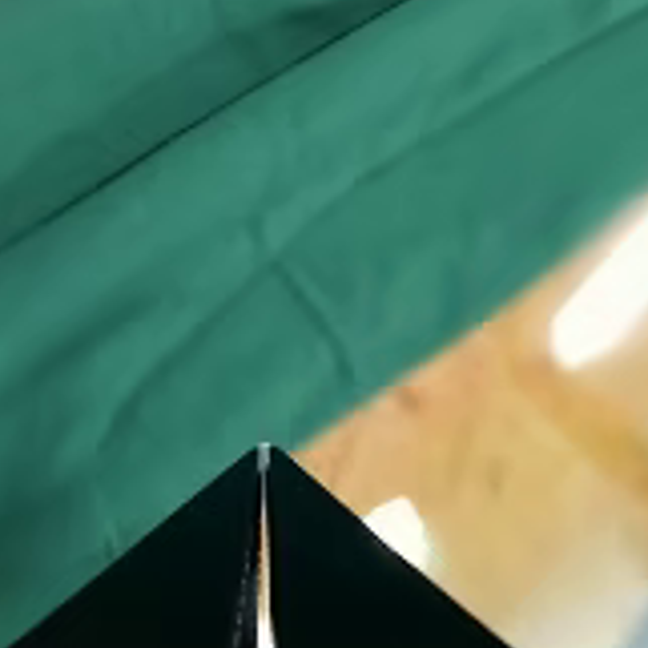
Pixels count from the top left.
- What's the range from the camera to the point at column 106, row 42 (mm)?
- 248 millimetres.
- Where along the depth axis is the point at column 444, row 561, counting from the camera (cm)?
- 37.0 centimetres.
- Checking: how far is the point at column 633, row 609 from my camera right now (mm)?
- 462 millimetres.
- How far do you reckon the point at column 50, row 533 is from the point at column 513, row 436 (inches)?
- 7.8 inches.
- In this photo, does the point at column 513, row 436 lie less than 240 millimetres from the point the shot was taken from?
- No.
